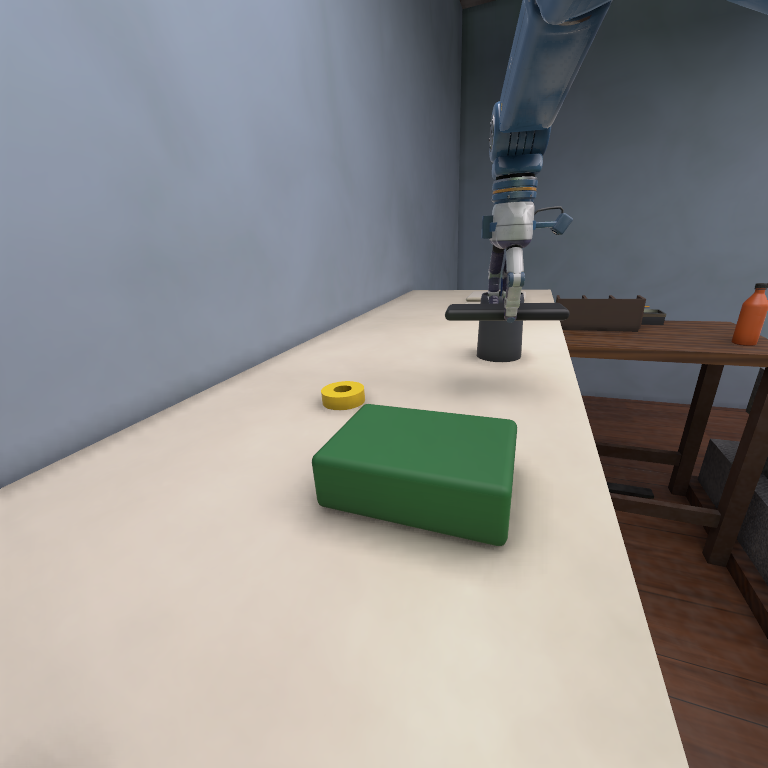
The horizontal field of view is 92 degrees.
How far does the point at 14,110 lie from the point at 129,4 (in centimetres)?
25.1

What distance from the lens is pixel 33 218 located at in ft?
1.417

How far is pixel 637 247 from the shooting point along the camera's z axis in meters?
2.494

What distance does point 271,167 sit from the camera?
0.808 meters

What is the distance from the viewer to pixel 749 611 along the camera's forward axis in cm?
125.8

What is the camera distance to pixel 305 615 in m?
0.260

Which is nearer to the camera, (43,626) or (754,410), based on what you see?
(43,626)

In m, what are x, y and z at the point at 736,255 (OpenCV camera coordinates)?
(2.229, -0.813, 2.331)

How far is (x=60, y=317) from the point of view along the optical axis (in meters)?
0.465

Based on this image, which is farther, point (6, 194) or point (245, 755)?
point (6, 194)

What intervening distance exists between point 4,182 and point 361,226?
38.00 inches

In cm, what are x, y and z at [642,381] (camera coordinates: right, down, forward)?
(194.5, -1.9, 277.4)

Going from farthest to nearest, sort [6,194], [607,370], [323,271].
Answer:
[607,370], [323,271], [6,194]

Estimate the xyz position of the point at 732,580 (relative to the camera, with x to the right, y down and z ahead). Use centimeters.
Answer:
(129.4, 73.0, 136.9)

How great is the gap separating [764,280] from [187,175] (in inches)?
127.39

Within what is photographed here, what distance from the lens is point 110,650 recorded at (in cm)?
24.4

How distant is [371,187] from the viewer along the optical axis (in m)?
1.302

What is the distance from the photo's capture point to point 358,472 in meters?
0.327

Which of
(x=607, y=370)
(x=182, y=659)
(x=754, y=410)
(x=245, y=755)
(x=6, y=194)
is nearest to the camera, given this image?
(x=245, y=755)

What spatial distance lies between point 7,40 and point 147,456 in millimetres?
482

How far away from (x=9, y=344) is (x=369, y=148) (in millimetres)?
1194

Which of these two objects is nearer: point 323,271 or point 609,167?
point 323,271

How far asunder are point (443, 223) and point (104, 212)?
85.60 inches
